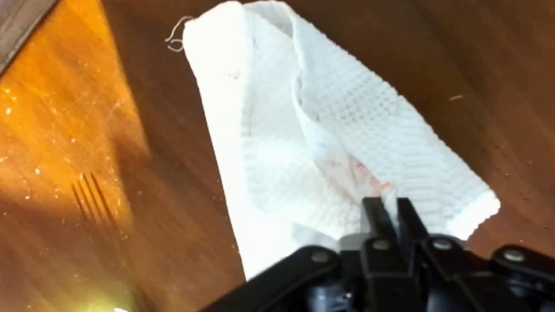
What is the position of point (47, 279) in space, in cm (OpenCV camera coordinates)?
(-16.5, 8.9, 32.1)

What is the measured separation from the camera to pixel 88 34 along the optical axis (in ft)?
0.899

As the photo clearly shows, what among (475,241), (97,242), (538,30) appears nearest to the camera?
(538,30)

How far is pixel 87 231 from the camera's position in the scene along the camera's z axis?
0.304 metres

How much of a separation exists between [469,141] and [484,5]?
7.1 centimetres

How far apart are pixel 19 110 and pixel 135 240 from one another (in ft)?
0.368

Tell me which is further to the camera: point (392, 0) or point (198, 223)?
point (198, 223)

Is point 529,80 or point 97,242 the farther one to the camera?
point 97,242

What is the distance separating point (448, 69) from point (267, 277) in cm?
17.0

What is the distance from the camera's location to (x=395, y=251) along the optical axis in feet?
0.398

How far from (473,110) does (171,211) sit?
7.67 inches

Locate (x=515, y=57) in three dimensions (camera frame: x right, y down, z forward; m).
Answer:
(0.124, -0.051, 0.220)

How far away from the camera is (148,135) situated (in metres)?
0.279

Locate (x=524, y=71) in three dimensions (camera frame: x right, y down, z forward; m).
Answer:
(0.129, -0.044, 0.220)

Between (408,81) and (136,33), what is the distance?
0.160 meters

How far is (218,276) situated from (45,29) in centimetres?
18.8

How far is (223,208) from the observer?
0.910ft

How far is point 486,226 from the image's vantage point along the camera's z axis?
23.8cm

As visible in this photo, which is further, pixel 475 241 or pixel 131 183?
pixel 131 183

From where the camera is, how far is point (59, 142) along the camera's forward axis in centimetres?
29.5

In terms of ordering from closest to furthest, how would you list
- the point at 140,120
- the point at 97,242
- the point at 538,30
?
the point at 538,30
the point at 140,120
the point at 97,242

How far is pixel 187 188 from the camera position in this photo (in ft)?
0.920

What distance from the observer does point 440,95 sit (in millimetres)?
232
